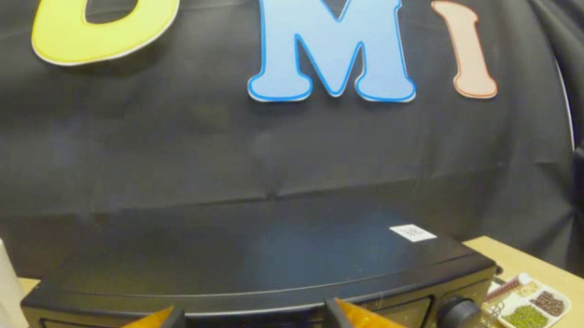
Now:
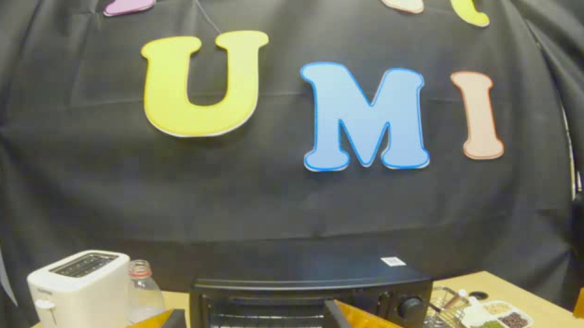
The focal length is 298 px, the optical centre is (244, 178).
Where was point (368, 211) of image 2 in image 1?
[342, 158]
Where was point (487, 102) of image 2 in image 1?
[475, 36]
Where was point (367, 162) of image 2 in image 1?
[336, 91]
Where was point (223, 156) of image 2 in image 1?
[134, 90]
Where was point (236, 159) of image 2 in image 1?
[152, 94]
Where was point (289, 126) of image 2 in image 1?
[226, 46]
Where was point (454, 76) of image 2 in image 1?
[436, 4]
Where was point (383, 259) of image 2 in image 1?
[394, 229]
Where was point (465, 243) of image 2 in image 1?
[464, 202]
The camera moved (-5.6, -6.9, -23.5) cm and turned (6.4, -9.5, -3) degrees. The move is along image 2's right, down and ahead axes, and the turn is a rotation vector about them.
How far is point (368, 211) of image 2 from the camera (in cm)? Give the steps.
Same point in image 1: (342, 158)
Lens distortion: too large to triangulate
Depth ≈ 73.2 cm
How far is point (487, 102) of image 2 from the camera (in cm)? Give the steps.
Same point in image 1: (475, 36)
Lens distortion: too large to triangulate
Depth ≈ 72.2 cm
